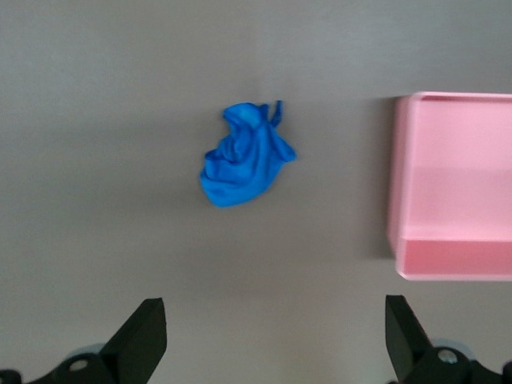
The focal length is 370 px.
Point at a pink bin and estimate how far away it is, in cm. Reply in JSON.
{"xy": [499, 272], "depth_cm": 49.4}
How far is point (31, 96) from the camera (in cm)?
52.6
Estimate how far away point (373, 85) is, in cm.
52.0
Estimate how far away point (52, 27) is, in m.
0.503
